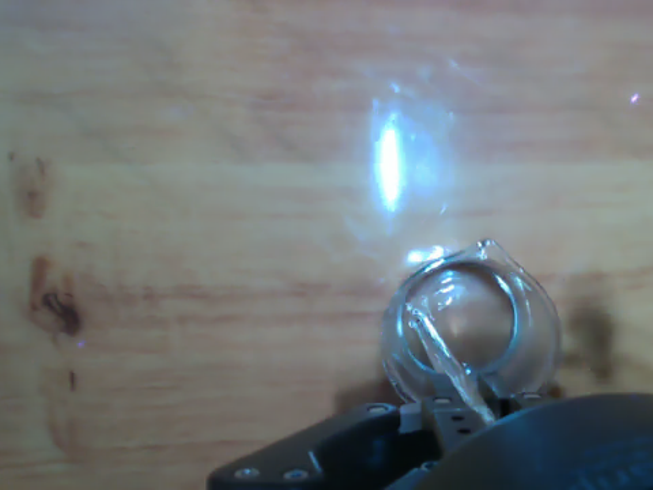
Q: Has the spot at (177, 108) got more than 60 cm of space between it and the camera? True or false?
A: False.
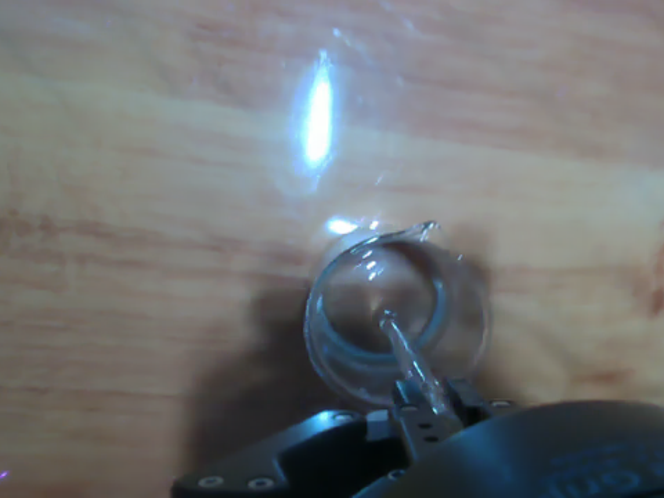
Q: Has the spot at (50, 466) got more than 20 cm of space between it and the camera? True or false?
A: True.
